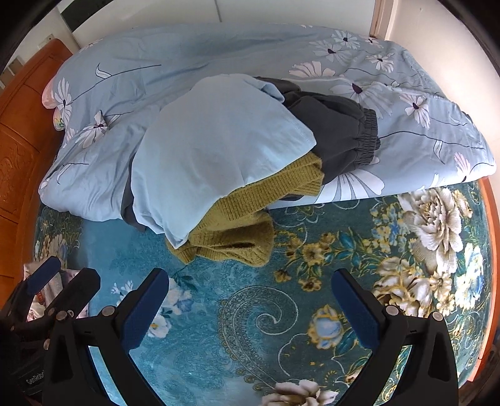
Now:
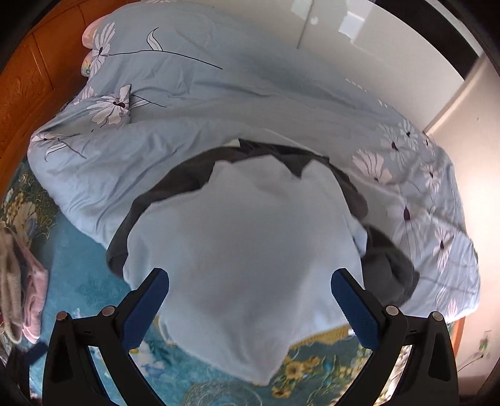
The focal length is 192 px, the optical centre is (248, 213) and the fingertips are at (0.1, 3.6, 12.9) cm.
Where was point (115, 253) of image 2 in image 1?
[126, 205]
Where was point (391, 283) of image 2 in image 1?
[333, 116]
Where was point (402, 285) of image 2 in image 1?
[353, 117]
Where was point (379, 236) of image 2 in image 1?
[307, 93]
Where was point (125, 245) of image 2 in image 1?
[131, 193]
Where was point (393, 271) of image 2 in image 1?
[331, 107]
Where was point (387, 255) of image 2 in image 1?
[317, 98]
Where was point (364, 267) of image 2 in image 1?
[292, 110]
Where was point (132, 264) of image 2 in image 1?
[137, 197]
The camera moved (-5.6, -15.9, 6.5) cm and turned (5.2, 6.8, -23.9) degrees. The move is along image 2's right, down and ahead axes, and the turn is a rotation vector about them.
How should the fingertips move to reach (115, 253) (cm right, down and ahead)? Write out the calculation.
Match in image 1: (126, 205)
Lens distortion: too large to triangulate
Depth ≈ 23.9 cm
Right of the camera ≈ -20.7 cm
Down from the camera ≈ 6.2 cm
From the fingertips = (right, down, depth) − fingertips = (-20.7, 6.2, 23.9) − (0.1, 3.6, 12.9) = (-20.8, 2.6, 11.0) cm
Between the fingers? no
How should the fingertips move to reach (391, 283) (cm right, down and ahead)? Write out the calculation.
Match in image 1: (333, 116)
Lens distortion: too large to triangulate
Depth ≈ 19.6 cm
Right of the camera ≈ 19.6 cm
Down from the camera ≈ 9.6 cm
From the fingertips = (right, down, depth) − fingertips = (19.6, 9.6, 19.6) − (0.1, 3.6, 12.9) = (19.5, 6.0, 6.7) cm
Between the fingers? no
